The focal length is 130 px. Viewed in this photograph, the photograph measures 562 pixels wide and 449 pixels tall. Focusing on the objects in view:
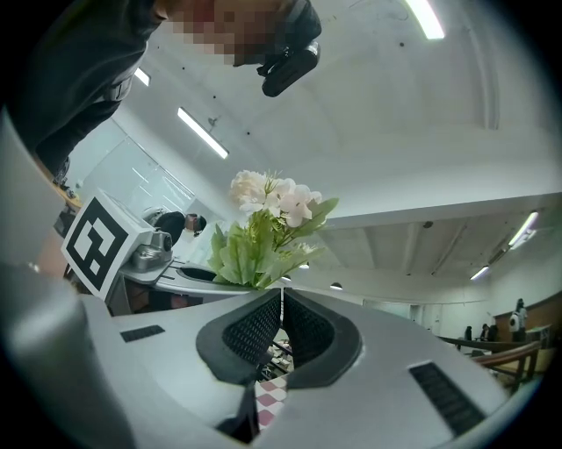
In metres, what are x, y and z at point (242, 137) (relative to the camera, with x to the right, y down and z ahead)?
(-0.815, -1.848, 2.492)

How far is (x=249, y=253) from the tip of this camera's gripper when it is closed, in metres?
0.046

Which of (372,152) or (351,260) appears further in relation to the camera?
(351,260)

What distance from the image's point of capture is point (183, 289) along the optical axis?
0.080 meters

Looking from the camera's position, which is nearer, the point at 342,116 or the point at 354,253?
the point at 342,116

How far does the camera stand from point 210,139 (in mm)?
1833

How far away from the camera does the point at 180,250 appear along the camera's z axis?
3921 mm

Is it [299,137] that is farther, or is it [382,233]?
[382,233]

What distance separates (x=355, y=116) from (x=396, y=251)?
12.298ft

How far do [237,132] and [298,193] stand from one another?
3.127m

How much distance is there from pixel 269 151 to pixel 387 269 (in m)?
5.475

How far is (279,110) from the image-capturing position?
1939mm

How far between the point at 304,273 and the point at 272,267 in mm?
6283

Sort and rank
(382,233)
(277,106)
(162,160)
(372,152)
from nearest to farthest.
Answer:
(372,152)
(277,106)
(162,160)
(382,233)

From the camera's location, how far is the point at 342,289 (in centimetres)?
461.9

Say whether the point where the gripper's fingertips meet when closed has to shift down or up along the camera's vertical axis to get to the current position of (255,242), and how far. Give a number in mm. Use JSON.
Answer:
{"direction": "up", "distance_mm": 33}

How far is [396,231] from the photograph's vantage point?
107.56 inches

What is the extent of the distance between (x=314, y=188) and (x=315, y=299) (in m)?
2.053

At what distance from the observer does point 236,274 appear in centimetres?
13.6

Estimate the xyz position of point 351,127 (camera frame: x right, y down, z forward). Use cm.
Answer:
(116.8, -159.4, 176.9)

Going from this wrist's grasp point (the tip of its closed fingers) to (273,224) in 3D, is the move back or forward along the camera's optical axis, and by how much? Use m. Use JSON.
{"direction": "forward", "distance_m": 0.036}

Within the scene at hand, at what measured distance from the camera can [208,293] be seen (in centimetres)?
9.1

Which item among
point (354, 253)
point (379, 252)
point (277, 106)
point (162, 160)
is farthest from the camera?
point (354, 253)

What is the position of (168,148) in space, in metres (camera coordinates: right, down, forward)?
(-2.723, -1.816, 2.383)

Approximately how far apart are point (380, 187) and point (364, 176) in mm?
308

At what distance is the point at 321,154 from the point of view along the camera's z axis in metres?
2.372

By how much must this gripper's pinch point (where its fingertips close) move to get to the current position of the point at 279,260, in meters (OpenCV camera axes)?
(0.006, -0.013, 0.034)
